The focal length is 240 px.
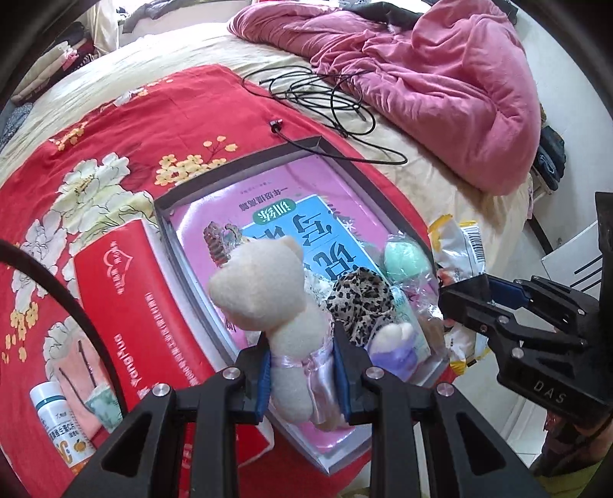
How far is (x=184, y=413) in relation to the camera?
6.2cm

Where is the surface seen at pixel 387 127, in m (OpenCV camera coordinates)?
(0.170, -0.288, 0.397)

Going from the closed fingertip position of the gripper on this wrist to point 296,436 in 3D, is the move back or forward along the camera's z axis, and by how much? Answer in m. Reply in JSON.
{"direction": "forward", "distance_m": 0.028}

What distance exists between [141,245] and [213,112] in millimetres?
315

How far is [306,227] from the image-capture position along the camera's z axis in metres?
0.25

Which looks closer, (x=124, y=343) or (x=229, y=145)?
(x=124, y=343)

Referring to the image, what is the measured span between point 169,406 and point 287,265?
69 mm

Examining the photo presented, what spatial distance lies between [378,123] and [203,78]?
39.5cm

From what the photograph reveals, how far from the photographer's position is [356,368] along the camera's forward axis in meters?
0.08

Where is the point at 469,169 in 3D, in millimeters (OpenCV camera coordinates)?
(306, -183, 329)

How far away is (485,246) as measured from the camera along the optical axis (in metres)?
0.32

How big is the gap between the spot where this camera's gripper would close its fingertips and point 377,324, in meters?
0.07

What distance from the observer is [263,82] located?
1.290 ft

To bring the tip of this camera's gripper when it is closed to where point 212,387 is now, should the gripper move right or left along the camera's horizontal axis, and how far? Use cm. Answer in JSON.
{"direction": "left", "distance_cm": 3.1}

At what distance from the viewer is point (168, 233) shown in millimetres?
207

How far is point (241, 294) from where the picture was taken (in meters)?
0.08

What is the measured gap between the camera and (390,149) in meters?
0.34

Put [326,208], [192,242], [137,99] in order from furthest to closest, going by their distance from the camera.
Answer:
[137,99]
[326,208]
[192,242]

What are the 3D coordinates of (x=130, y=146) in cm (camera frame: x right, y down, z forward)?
(-27.7, -19.4, 26.0)

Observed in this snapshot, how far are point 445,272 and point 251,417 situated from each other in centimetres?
14.1

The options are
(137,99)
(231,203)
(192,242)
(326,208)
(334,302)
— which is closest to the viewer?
(334,302)

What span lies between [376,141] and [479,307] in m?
0.35

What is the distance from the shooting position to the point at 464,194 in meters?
0.36

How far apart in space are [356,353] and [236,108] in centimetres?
41.9

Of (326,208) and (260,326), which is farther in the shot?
(326,208)

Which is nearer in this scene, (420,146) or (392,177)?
(392,177)

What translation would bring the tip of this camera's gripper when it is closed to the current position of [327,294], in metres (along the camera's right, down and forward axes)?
(0.020, -0.013, 0.062)
